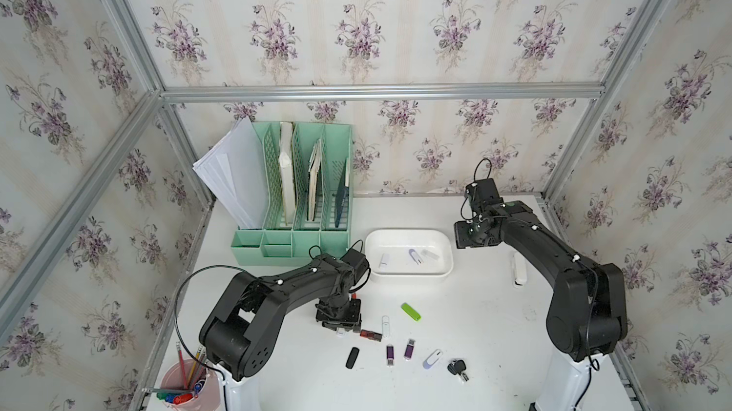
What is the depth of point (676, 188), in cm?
78.7
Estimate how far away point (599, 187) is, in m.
1.03
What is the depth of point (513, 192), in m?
1.28
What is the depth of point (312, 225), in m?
1.15
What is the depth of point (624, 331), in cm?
52.5
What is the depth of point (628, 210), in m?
0.92
